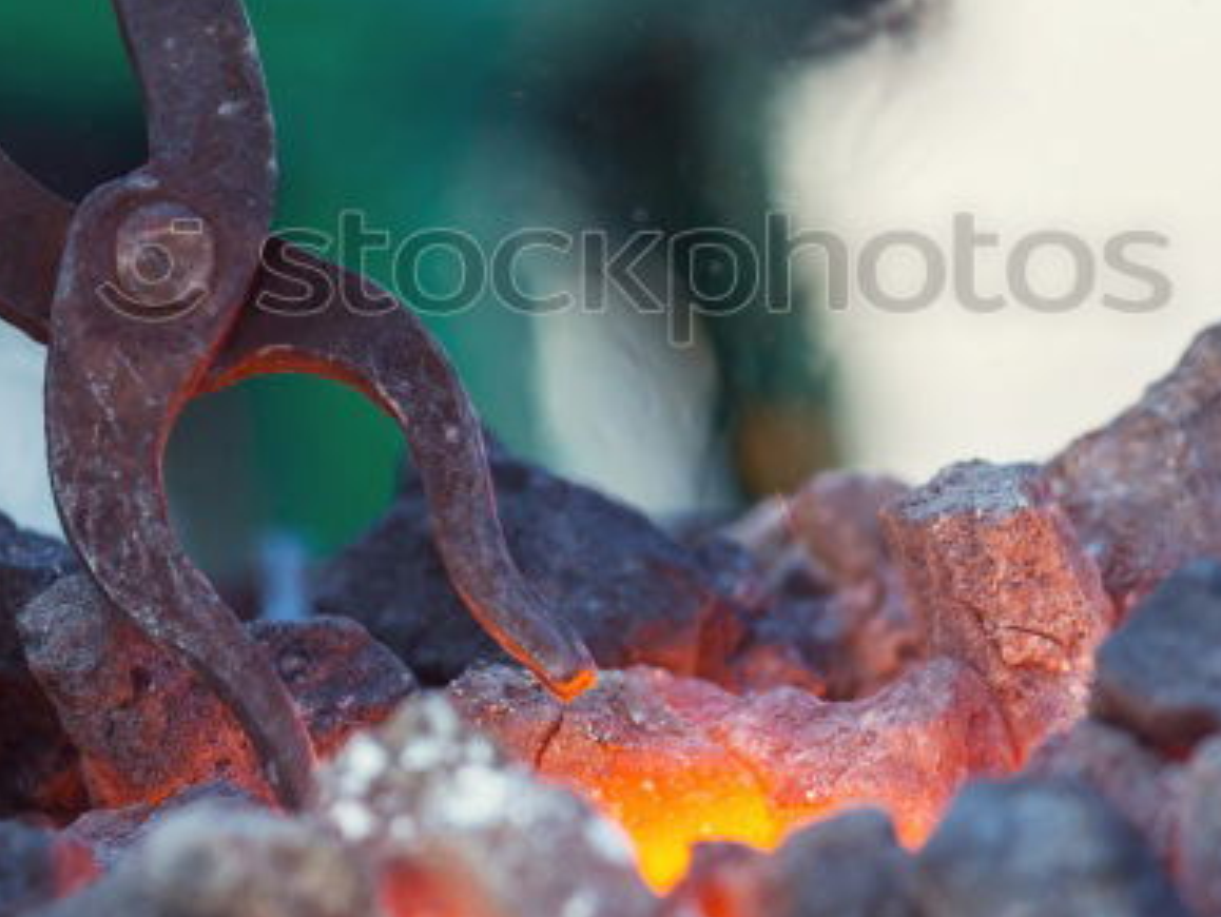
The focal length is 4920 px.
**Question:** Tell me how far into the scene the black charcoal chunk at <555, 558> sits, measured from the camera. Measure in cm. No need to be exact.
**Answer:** 77

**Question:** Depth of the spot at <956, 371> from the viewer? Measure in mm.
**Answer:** 1012

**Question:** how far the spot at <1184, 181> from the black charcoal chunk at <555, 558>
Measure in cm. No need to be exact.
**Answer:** 27

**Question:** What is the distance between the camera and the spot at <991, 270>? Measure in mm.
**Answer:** 999

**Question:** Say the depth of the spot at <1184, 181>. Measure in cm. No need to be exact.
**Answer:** 100

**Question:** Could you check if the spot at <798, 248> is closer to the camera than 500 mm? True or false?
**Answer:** false

